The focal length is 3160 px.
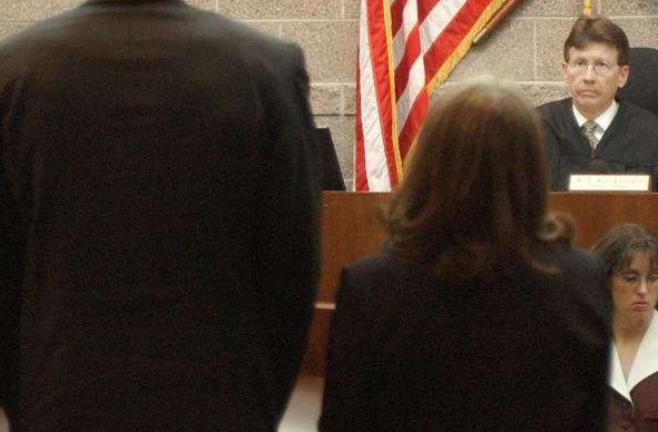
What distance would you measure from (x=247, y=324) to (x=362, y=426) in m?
0.27

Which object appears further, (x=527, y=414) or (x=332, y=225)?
(x=332, y=225)

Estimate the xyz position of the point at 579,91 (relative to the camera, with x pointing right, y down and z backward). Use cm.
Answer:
(79, -39, -998)

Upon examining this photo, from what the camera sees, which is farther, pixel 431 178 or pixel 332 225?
pixel 332 225

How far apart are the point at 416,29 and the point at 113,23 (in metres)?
8.94

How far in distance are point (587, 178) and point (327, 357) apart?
4.95 m

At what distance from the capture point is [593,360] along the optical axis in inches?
150

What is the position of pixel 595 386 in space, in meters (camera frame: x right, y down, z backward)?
(0.32, 0.21, -3.85)

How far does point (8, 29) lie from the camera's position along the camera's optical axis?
1318 cm

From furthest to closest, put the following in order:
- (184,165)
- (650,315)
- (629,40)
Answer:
(629,40)
(650,315)
(184,165)

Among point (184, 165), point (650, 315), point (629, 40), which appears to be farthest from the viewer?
point (629, 40)

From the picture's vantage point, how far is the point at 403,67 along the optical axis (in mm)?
12511

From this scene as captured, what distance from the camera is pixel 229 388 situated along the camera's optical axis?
11.6 ft

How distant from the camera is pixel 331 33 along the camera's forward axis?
42.4ft

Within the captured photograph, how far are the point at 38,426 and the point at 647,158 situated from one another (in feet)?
21.6

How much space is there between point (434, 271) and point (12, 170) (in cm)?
51

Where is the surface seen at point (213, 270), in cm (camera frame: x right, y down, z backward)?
(-13, 6, -354)

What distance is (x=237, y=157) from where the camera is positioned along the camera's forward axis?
141 inches

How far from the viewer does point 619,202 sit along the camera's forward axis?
27.5 feet

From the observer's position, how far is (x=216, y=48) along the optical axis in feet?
11.8

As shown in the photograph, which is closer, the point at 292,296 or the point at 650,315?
the point at 292,296

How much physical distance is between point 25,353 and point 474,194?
0.56 m

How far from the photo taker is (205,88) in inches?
140
